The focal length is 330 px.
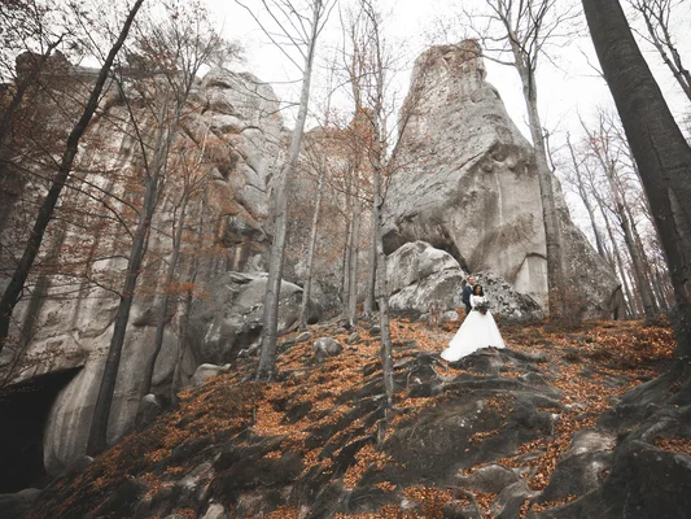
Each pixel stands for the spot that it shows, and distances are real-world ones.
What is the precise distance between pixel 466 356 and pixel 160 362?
48.2 feet

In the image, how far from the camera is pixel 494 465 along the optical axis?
3.43 m

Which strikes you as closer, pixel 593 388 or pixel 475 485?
pixel 475 485

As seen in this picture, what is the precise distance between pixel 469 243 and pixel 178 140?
16846mm

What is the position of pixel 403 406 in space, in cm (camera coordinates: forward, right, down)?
(541, 99, 246)

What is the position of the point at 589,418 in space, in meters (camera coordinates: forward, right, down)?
(3.47, 2.71, 1.76)

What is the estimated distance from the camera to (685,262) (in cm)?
276

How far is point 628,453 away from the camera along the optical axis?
2259 millimetres

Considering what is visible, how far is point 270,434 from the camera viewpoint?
20.1 feet

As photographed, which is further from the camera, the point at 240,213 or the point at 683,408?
the point at 240,213

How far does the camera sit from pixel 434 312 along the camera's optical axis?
36.8 feet

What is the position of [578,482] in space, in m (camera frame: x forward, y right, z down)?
(2.60, 1.94, 1.85)

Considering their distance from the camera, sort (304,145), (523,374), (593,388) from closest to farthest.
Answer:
(593,388) < (523,374) < (304,145)

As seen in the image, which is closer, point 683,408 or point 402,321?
point 683,408

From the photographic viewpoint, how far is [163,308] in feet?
39.4

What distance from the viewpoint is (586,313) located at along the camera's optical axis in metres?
11.9

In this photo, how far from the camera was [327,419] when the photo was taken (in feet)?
19.6

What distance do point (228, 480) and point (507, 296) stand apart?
987cm

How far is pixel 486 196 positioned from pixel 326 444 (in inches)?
531

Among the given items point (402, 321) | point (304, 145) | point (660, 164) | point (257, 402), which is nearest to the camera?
point (660, 164)

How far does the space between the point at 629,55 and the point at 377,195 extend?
454 centimetres

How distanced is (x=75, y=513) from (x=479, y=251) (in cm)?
1486

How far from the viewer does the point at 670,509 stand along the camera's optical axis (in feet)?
5.93
